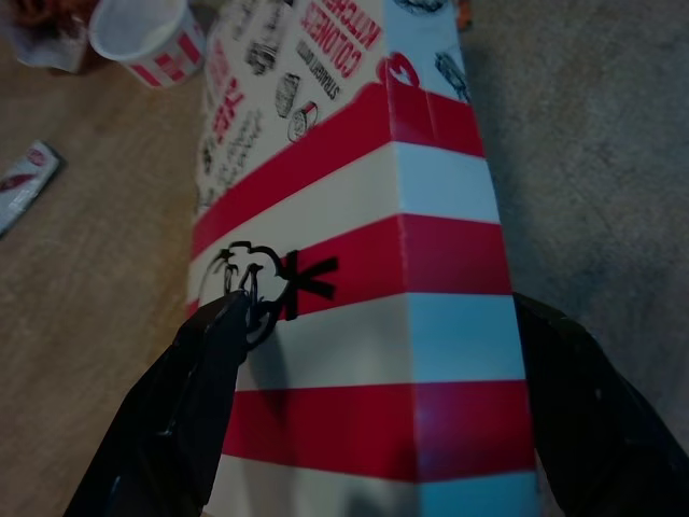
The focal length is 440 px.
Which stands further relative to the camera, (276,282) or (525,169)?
(525,169)

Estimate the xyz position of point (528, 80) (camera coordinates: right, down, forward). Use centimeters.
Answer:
(10.0, -10.0, 24.2)

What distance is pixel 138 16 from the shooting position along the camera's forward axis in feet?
0.97

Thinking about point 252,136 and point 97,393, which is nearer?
point 252,136

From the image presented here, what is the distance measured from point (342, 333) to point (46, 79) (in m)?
0.38

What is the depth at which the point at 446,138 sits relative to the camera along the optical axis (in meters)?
0.10

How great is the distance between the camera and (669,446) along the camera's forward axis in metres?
0.06

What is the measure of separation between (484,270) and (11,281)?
32.0 centimetres

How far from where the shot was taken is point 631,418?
66mm

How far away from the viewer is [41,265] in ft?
0.93

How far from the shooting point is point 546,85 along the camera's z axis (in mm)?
239

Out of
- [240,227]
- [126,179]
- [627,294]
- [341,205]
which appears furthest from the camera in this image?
[126,179]

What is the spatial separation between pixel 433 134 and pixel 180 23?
0.841 ft

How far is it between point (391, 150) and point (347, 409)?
0.05 meters

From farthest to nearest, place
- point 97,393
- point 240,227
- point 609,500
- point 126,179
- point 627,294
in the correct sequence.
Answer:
1. point 126,179
2. point 97,393
3. point 627,294
4. point 240,227
5. point 609,500

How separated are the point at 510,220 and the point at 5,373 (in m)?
0.31

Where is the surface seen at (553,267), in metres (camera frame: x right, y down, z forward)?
(0.098, 0.004, 0.209)

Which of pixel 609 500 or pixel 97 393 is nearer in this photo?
pixel 609 500

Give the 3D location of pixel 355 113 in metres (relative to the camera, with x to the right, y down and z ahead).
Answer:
(0.001, -0.034, 0.102)

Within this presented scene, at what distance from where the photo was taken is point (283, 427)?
0.335ft

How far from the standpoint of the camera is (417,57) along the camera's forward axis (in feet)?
0.33

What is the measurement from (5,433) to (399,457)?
0.28m

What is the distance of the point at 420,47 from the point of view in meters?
0.10
